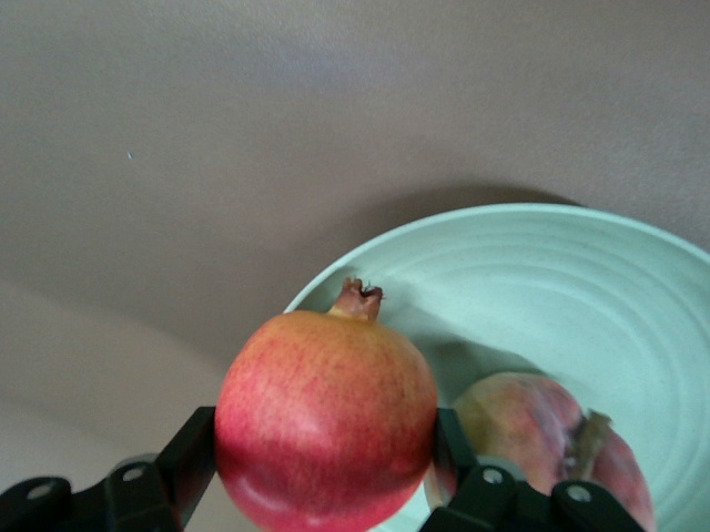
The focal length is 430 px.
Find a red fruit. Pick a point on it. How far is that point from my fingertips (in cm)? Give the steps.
Where the fingertips would meet: pixel (329, 423), depth ≈ 16.4 cm
Red fruit: pixel (326, 415), depth ≈ 11.9 cm
Ahead = object depth - fingertip depth = 11.9 - 16.4 = -4.5 cm
Right of the fingertips ≈ 0.2 cm
Down from the fingertips ≈ -1.9 cm
Distance = √(ahead² + right² + down²) = √((-4.5)² + 0.2² + (-1.9)²) = 4.9 cm
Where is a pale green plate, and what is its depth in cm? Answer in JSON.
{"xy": [590, 298], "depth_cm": 17.3}
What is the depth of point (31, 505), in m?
0.096
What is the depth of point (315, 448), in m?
0.117
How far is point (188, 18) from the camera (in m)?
0.167
